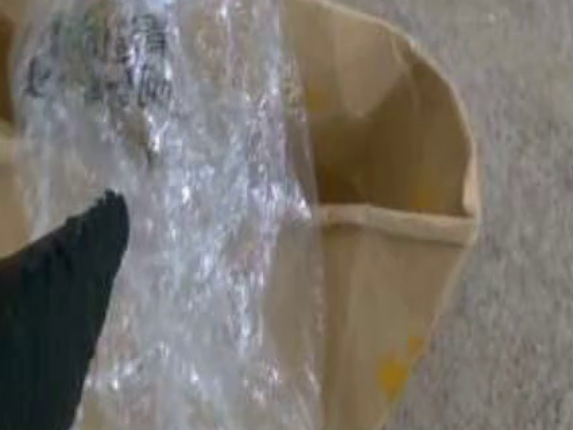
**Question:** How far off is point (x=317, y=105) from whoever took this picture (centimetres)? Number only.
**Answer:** 22.9

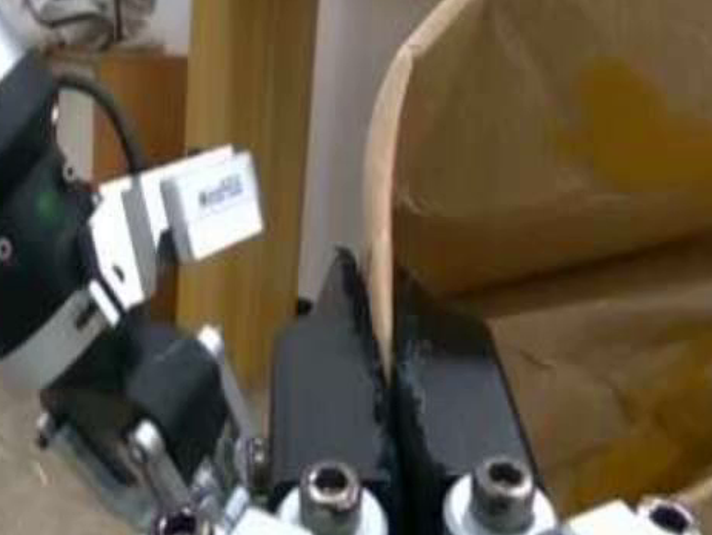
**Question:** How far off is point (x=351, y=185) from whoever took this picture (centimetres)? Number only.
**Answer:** 161.7

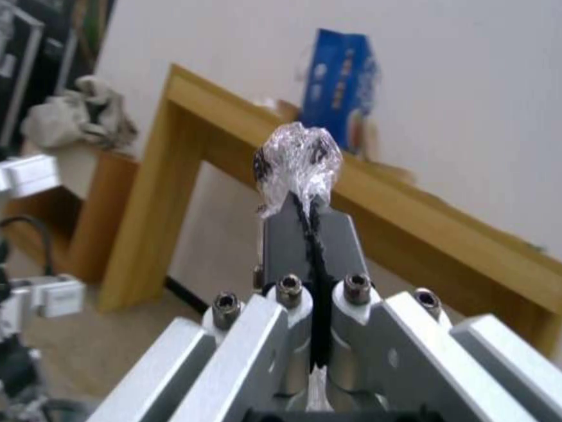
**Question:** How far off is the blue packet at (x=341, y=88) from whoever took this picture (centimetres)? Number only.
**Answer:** 111.1

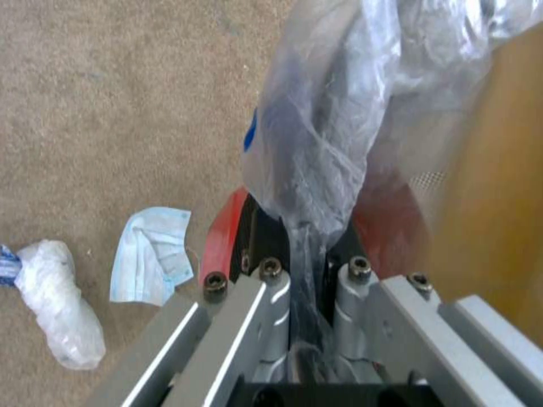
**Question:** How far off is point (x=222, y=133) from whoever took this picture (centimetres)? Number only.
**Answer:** 48.6

